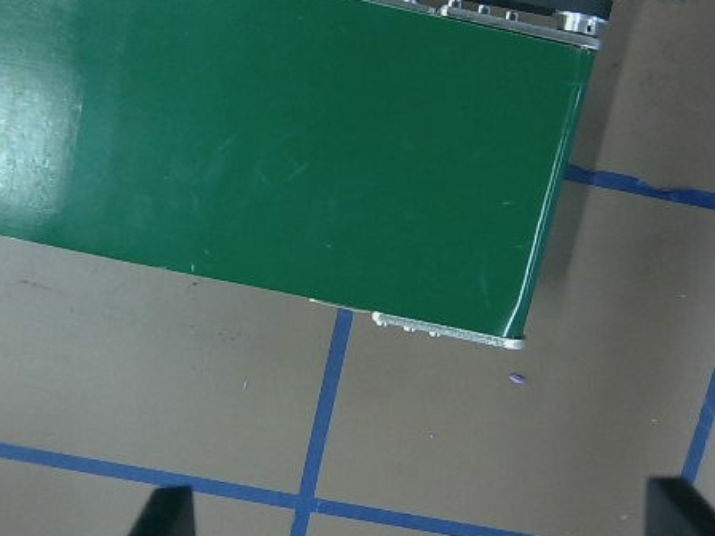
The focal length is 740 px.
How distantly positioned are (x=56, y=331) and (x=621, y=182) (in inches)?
13.91

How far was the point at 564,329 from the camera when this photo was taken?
18.10 inches

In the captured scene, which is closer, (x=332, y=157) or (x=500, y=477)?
(x=332, y=157)

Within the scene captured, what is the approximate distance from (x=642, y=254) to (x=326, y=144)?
0.709 ft

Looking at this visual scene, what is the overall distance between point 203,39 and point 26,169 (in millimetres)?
108

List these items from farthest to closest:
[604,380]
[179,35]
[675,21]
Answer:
[604,380] > [675,21] > [179,35]

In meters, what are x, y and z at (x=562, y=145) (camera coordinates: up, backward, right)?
(0.061, -0.363, 0.102)

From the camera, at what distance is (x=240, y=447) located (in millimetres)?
474

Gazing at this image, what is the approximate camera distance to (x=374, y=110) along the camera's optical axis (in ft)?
1.17

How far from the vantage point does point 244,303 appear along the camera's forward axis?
0.45 meters

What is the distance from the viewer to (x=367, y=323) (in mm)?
457

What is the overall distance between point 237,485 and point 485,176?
0.26 meters

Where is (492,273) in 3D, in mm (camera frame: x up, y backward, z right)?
(-3, -376, 69)

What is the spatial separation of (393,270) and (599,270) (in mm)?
151

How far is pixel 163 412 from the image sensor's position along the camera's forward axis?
1.535ft

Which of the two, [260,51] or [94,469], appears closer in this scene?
[260,51]

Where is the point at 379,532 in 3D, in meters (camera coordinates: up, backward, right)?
(-0.171, -0.490, 0.014)

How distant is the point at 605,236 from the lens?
17.58 inches

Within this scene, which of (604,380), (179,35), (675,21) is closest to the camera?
(179,35)

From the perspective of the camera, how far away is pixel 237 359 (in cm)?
46.1

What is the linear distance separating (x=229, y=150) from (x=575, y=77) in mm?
173

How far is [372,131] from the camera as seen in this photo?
1.177 feet
